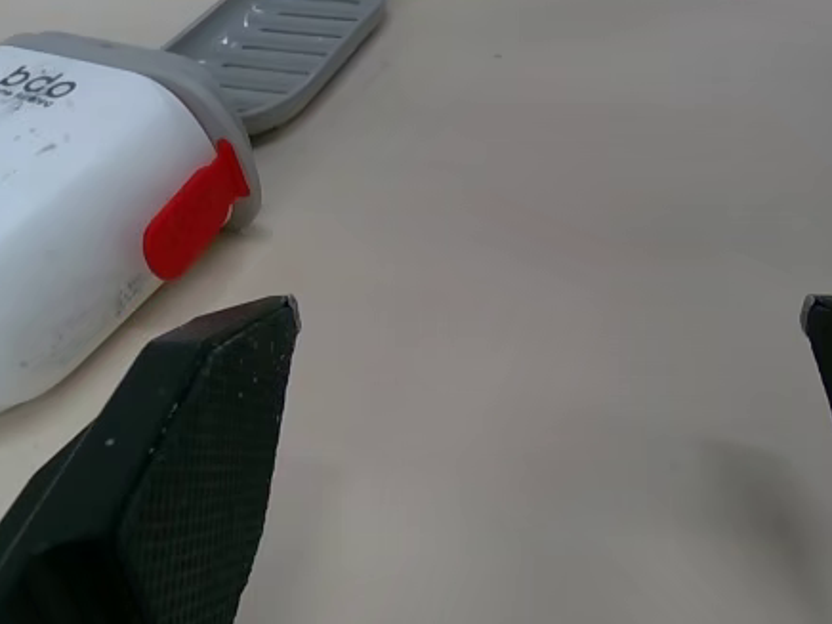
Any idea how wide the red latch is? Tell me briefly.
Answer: The width of the red latch is 1.1 cm.
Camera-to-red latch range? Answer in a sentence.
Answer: From where the picture was taken, the red latch is about 14.3 cm away.
